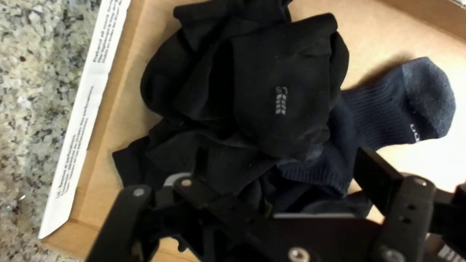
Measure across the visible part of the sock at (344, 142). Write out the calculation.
Physical span ≈ 16.6 cm
Endpoints: (285, 177), (448, 81)
Span in the image = √((448 − 285)² + (177 − 81)²) = 189 px
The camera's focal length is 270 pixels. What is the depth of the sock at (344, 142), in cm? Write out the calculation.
Distance = focal length × physical span / span in the image = 270 × 16.6 / 189 = 23.7 cm
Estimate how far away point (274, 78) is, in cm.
21.6
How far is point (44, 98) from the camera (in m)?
0.261
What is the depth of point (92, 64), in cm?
21.9
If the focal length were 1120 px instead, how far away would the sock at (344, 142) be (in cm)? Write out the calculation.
Distance = focal length × physical span / span in the image = 1120 × 16.6 / 189 = 98.4 cm
